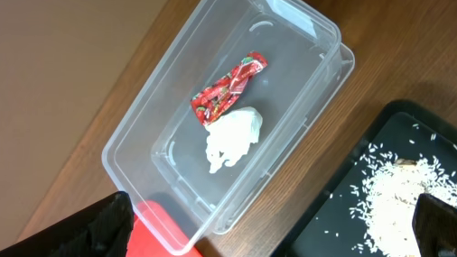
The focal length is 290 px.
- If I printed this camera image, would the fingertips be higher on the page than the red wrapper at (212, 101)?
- no
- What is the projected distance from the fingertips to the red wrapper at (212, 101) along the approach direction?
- 32.5 cm
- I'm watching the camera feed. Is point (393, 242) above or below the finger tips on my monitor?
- below
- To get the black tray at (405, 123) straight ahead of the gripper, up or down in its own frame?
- down
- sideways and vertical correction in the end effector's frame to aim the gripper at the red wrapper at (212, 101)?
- 9.2 cm left, 11.4 cm down
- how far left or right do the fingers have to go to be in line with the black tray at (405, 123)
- 16.0 cm right
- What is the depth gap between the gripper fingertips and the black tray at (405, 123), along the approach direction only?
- 24.2 cm
